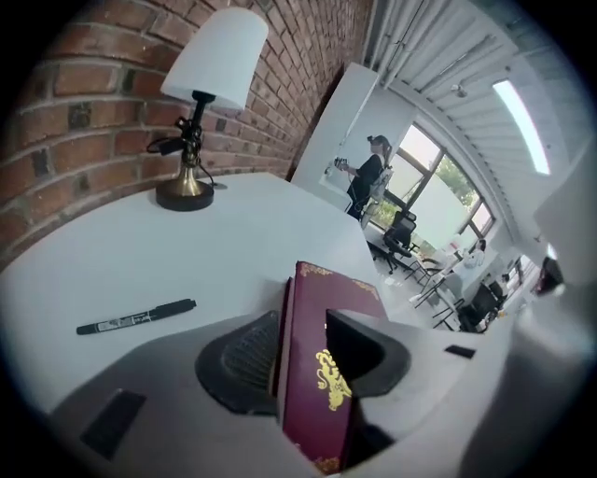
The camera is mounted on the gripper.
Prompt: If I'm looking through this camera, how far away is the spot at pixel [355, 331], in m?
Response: 0.07

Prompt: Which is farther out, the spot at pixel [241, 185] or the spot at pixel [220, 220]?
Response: spot at pixel [241, 185]

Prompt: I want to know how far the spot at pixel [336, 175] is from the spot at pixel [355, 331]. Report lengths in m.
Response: 2.45

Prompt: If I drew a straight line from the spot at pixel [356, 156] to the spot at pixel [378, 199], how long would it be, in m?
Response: 0.99

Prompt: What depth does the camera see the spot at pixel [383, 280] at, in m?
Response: 1.86

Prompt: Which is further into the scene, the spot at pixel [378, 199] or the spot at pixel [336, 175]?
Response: spot at pixel [336, 175]

